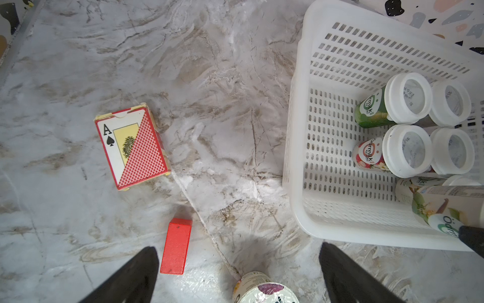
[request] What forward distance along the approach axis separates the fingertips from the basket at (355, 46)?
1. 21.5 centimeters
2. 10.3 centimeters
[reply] 1
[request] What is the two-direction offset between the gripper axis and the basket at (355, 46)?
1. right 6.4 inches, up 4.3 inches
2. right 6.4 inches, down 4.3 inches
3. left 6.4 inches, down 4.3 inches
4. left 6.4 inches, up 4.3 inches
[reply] 1
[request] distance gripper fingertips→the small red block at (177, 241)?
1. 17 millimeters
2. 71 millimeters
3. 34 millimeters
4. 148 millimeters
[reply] 4
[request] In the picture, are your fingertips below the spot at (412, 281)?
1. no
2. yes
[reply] 1
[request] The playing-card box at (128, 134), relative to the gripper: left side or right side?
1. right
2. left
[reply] 2
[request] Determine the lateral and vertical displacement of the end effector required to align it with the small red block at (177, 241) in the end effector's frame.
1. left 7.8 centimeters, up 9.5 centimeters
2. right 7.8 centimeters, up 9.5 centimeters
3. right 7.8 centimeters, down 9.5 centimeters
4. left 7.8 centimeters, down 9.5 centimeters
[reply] 4
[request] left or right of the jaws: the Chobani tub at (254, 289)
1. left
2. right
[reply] 2
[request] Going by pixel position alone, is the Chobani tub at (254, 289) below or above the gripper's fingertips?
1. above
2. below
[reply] 2
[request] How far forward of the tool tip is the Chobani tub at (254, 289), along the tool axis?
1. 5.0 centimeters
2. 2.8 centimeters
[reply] 1
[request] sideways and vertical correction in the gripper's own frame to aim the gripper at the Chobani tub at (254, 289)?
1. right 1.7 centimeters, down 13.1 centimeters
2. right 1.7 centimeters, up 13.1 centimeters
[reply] 1
